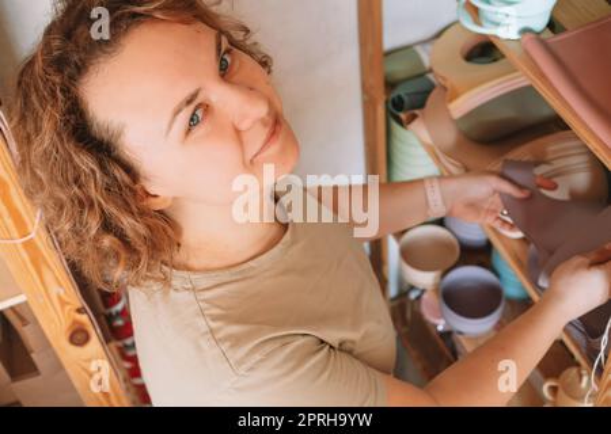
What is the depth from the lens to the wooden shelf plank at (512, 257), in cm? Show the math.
Edge pixels: (422, 135), (589, 369)
Actual size parallel to the image plane ≈ 48.2 cm
Apparent size = sqrt((589 - 422)^2 + (369 - 135)^2) = 287 px
Focal length ≈ 660 px
Distance from the camera = focal length * actual size / apparent size = 660 * 48.2 / 287 = 110.8 cm
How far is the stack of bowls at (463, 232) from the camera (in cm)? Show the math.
Edge pixels: (445, 226), (487, 236)
Actual size parallel to the image plane ≈ 9.5 cm
Apparent size = sqrt((487 - 445)^2 + (236 - 226)^2) = 43 px
Distance from the camera = focal length * actual size / apparent size = 660 * 9.5 / 43 = 145.8 cm
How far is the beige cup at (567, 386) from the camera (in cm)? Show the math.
Edge pixels: (542, 387), (590, 387)
Actual size parallel to the image plane ≈ 8.4 cm
Apparent size = 590 - 542 = 48 px
Distance from the camera = focal length * actual size / apparent size = 660 * 8.4 / 48 = 115.5 cm
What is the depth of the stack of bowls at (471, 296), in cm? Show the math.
Edge pixels: (471, 265), (471, 335)
Actual size parallel to the image plane ≈ 15.0 cm
Apparent size = 335 - 265 = 70 px
Distance from the camera = focal length * actual size / apparent size = 660 * 15.0 / 70 = 141.4 cm
